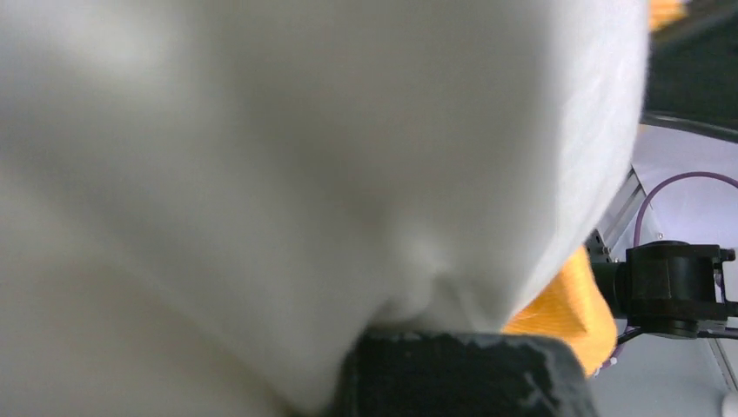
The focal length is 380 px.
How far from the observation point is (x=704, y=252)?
335mm

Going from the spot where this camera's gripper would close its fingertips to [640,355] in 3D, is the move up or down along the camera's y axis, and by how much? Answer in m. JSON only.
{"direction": "down", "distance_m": 0.191}

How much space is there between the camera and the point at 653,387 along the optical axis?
536 millimetres

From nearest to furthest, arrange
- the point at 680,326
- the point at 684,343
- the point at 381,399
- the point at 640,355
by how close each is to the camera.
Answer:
the point at 381,399 → the point at 680,326 → the point at 640,355 → the point at 684,343

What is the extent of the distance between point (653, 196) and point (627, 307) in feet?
1.095

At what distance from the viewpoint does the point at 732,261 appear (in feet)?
1.063

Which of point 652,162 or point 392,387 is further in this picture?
point 652,162

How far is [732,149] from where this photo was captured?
51.3cm

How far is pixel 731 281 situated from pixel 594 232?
18.5 centimetres

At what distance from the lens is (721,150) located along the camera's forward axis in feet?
1.711

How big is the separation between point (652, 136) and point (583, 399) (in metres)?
0.702

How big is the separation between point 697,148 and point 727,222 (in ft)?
0.407

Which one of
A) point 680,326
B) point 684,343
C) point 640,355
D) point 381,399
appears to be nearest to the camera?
point 381,399

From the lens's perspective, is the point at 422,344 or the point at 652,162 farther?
the point at 652,162

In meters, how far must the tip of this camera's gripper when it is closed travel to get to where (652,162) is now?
0.643

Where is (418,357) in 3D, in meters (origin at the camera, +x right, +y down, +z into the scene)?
(0.004, 0.013, 0.032)

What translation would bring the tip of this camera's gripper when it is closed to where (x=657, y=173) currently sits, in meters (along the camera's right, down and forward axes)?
(0.468, -0.078, 0.443)

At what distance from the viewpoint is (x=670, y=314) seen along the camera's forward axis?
33.7 centimetres

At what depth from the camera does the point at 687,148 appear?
0.549 metres

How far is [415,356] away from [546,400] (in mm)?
11

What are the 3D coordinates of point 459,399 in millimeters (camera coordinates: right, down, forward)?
(7, 15, 30)

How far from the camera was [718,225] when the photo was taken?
22.23 inches

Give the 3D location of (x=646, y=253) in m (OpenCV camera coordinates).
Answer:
(0.274, 0.042, 0.366)

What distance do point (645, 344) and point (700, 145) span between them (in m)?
0.301

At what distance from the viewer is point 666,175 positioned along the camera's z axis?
0.584m

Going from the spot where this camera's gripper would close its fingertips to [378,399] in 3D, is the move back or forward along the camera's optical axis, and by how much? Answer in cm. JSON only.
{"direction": "back", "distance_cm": 11.9}
